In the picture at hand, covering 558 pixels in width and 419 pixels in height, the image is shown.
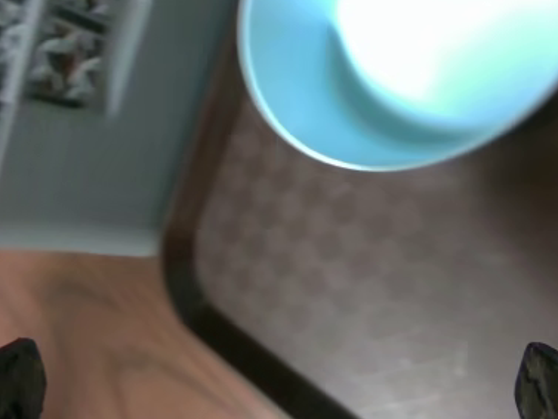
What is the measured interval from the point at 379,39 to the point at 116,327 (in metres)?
0.22

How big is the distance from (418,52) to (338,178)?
0.06m

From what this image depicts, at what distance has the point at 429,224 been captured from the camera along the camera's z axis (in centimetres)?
18.4

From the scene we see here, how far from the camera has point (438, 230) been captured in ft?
0.60

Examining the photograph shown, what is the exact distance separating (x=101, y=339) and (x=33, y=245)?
0.11m

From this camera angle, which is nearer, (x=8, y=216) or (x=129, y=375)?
(x=8, y=216)

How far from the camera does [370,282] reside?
19.7cm

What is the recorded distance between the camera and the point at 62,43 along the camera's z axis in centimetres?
19.4

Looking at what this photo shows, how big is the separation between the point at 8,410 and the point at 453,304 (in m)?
0.15

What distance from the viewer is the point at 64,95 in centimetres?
20.0

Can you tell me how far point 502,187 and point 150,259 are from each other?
0.19 meters

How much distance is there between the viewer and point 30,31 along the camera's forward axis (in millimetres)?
179

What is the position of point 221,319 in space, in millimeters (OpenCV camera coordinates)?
(-29, 55, 241)

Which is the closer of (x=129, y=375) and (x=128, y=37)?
(x=128, y=37)

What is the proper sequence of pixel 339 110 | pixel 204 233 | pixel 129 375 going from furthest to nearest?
pixel 129 375, pixel 204 233, pixel 339 110

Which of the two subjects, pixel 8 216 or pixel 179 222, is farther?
pixel 179 222

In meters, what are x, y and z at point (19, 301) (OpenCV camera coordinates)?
(-0.198, 0.070, 0.363)

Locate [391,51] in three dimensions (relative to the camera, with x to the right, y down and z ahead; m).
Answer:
(0.046, -0.064, 0.195)

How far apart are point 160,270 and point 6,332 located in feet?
0.67

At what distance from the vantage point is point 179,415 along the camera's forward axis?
25.9 centimetres

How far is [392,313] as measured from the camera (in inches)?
7.50

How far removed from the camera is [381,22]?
0.651ft

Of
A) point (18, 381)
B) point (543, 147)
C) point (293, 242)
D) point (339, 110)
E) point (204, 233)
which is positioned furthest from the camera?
point (204, 233)
